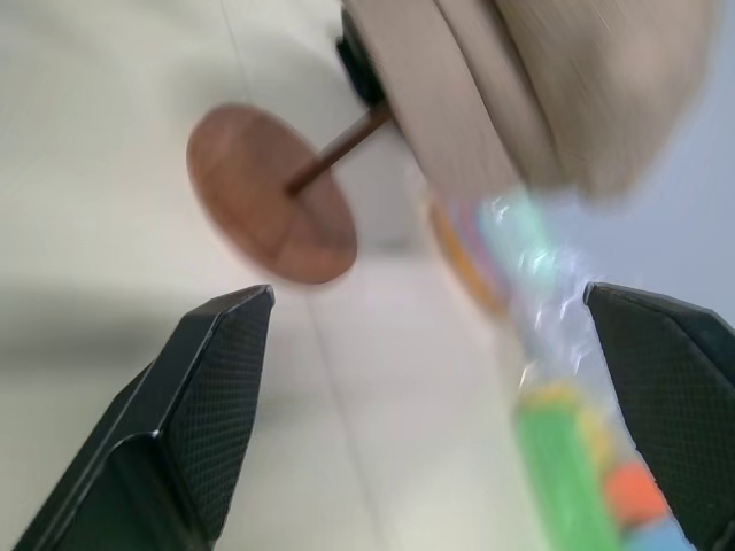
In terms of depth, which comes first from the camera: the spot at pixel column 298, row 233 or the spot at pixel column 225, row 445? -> the spot at pixel column 225, row 445
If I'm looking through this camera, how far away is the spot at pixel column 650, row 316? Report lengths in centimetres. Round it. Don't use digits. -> eight centimetres
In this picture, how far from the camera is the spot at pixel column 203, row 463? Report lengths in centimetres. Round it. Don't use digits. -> seven centimetres
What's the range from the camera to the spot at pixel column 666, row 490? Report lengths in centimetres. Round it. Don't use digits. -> eight centimetres
